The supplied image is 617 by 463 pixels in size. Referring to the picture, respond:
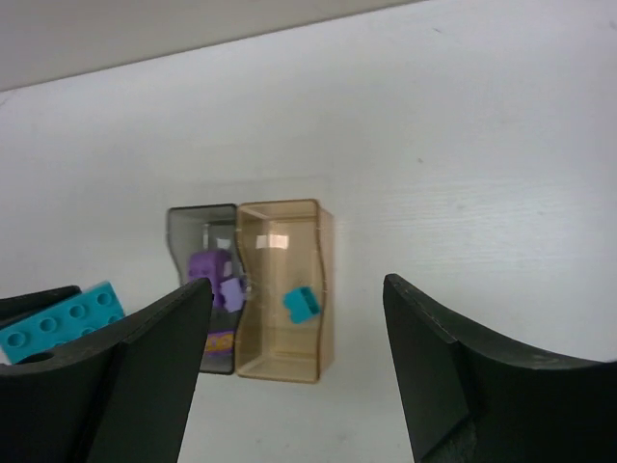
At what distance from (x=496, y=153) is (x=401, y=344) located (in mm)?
298

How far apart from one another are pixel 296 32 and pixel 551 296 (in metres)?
0.377

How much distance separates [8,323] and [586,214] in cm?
44.0

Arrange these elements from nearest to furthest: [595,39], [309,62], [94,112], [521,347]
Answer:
[521,347] < [595,39] < [309,62] < [94,112]

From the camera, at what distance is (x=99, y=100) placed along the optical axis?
0.510 metres

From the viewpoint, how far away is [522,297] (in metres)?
0.337

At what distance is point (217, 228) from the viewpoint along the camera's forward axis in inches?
17.16

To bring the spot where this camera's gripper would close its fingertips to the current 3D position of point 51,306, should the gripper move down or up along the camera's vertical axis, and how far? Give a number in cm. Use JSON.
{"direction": "down", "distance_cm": 2.5}

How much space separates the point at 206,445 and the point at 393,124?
1.304ft

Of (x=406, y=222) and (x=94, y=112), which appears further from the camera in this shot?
(x=94, y=112)

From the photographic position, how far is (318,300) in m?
0.390

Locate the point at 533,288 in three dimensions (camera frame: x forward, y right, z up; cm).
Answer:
(33.5, 19.8, -4.8)

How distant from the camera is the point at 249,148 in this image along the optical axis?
1.426 feet

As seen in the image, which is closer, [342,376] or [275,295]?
[342,376]

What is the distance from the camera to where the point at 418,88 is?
38.3 centimetres

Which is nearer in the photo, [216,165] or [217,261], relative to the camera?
[217,261]

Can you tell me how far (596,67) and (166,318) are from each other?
41.3 centimetres

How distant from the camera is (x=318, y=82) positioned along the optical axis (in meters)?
0.416

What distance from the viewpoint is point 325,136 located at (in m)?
0.408

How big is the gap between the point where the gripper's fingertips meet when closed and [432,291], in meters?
0.246

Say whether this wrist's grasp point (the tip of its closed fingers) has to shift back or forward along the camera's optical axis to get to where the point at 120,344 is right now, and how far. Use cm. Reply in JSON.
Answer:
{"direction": "back", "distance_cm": 6.7}

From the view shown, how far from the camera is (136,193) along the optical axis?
47.7cm

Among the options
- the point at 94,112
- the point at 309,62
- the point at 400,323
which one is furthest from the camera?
the point at 94,112

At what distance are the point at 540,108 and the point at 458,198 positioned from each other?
0.358ft

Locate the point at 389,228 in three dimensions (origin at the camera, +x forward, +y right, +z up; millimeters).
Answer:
(379, 79, 6)

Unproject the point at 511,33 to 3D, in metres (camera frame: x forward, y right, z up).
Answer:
(0.361, 0.193, 0.193)

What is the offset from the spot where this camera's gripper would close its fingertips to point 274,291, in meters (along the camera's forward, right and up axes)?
(0.258, -0.033, -0.042)
